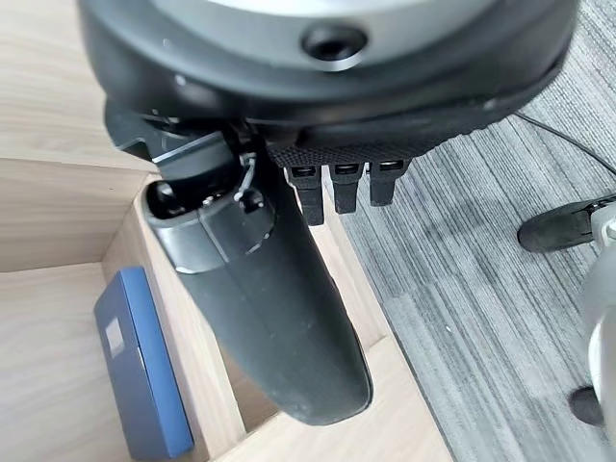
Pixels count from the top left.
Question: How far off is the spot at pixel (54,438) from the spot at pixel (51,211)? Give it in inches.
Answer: 14.9 inches

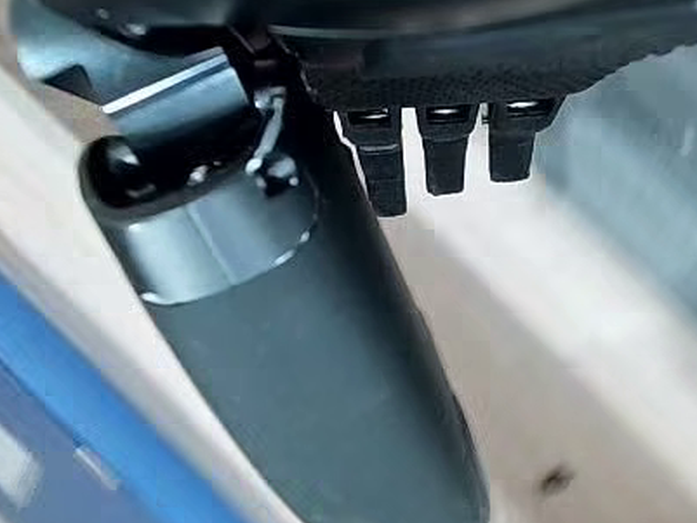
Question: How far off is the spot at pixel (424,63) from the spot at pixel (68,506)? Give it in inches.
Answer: 14.9 inches

